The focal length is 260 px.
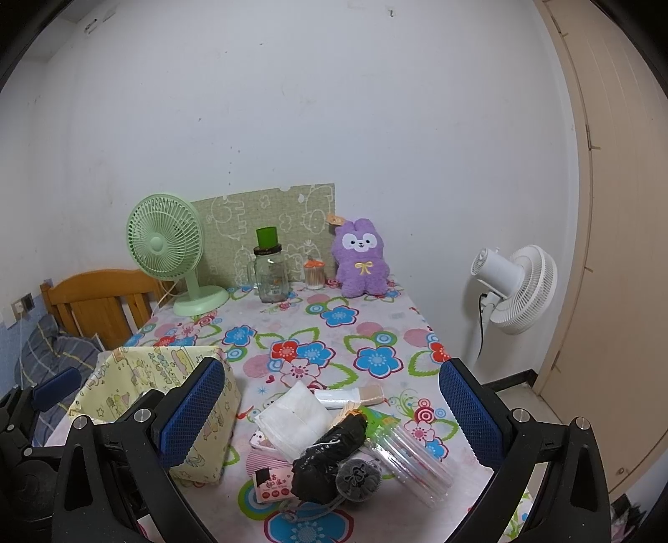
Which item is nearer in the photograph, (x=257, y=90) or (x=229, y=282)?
(x=257, y=90)

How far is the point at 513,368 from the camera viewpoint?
1.01m

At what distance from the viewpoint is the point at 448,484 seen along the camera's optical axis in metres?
0.18

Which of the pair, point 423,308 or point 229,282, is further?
point 423,308

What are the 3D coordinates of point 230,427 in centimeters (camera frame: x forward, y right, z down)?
(27.3, -12.8, 17.8)

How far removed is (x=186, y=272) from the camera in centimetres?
55.0

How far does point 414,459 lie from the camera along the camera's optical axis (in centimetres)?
20.1

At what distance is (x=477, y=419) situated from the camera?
2.85 inches

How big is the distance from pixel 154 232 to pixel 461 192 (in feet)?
2.80

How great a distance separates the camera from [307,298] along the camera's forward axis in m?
0.65

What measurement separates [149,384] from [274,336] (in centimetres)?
26.1

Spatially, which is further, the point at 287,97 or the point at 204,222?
the point at 204,222

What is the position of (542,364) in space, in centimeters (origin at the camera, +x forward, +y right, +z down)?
(95.2, 109.5, 40.6)

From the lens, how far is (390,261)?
0.77m

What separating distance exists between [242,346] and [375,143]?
0.62 meters

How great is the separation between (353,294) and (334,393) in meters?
0.34

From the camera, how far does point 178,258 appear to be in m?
0.51

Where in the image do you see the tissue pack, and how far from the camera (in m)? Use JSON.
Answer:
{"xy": [294, 420], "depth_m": 0.245}
